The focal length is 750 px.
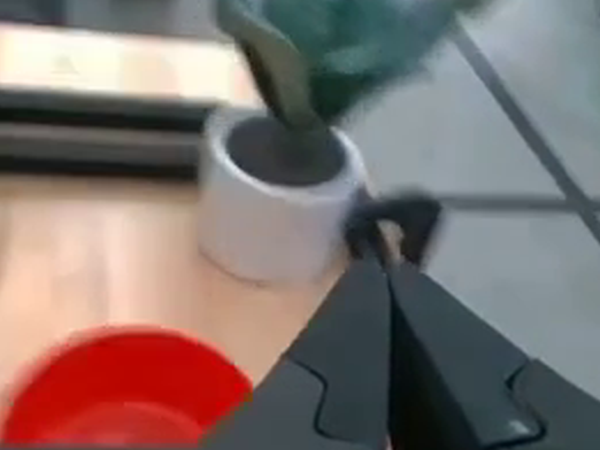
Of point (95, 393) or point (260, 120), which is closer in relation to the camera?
point (95, 393)

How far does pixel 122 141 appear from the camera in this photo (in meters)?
0.512

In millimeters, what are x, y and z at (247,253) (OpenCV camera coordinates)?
(-31, 17, 446)

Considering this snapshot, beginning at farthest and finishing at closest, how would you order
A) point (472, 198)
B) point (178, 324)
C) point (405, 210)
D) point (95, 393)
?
point (472, 198), point (405, 210), point (178, 324), point (95, 393)

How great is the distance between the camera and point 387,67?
0.364 meters

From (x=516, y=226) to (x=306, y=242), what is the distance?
1522 millimetres

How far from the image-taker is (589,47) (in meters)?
2.862

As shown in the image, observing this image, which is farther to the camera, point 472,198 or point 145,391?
point 472,198

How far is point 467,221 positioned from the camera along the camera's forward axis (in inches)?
72.51

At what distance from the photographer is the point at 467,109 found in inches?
88.93

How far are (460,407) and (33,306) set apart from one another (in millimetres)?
377

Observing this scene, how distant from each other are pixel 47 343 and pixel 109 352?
5.7 cm

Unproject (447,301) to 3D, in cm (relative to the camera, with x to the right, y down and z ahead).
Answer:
(1.8, 0.9, 9.0)

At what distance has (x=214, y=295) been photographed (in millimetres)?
444

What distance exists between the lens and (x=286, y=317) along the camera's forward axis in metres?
0.444

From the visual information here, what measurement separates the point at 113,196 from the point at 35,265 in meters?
0.076

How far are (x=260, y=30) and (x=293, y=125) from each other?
0.230 feet

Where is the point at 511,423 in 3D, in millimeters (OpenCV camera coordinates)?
(18, 17, 63)

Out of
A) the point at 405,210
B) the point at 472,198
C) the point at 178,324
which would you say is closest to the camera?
the point at 178,324

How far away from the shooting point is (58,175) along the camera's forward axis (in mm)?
487

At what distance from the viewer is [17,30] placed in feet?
1.958

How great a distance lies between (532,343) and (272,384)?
1.599 metres
